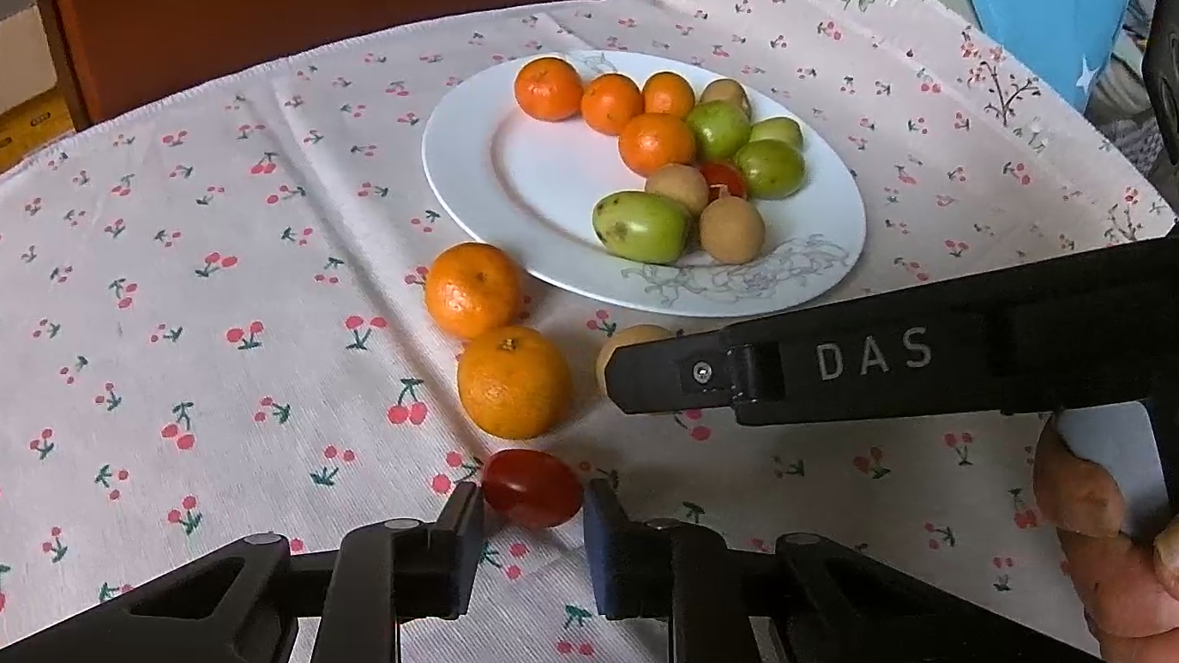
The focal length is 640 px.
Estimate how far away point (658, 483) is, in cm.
18.4
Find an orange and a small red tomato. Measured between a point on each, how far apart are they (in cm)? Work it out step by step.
Orange: pixel (511, 374), depth ≈ 17.8 cm
Small red tomato: pixel (530, 486), depth ≈ 14.8 cm
Offset in the image plane ≈ 2.6 cm
Depth offset = 17.8 - 14.8 = 3.0 cm
Straight-line distance = sqrt(offset in the image plane^2 + depth offset^2) = sqrt(2.6^2 + 3.0^2) = 4.0 cm
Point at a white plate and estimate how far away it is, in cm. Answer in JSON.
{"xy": [520, 181], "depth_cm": 26.6}
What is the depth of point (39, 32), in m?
0.306
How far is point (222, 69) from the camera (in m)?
0.317
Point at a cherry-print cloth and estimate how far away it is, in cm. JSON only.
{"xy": [168, 343], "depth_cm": 20.2}
